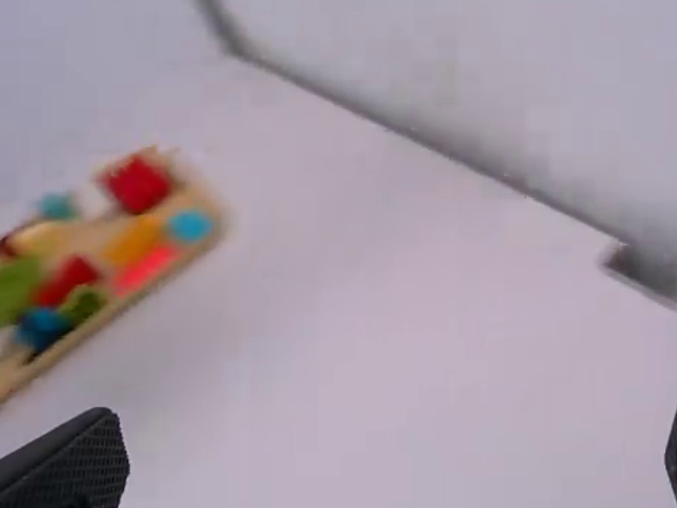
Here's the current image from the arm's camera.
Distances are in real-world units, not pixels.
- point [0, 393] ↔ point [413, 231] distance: 39 cm
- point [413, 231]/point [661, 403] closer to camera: point [661, 403]
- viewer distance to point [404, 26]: 47 cm
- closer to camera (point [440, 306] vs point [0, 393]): point [440, 306]
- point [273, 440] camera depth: 41 cm
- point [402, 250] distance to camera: 48 cm
